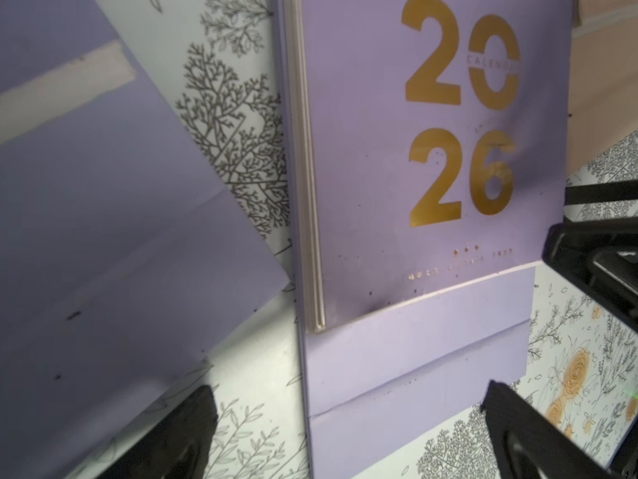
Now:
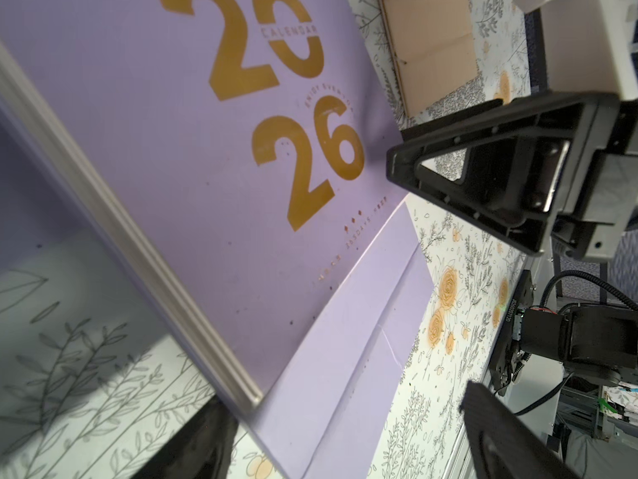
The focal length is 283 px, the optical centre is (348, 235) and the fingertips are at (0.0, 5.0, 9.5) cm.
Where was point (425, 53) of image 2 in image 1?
[599, 96]
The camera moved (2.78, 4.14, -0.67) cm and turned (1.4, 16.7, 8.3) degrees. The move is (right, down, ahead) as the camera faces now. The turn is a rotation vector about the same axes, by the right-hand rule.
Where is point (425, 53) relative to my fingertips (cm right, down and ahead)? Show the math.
Same point in image 1: (599, 96)
Lens distortion: small, but non-square pixels can throw off triangulation
Depth ≈ 23.6 cm
Right of the camera ≈ 6.4 cm
Down from the camera ≈ -14.3 cm
Offset = (right, down, depth) − fingertips = (6.4, -14.3, 23.6) − (0.0, 5.0, 9.5) = (6.4, -19.3, 14.1) cm
Would closing now pinch that exact spot? no
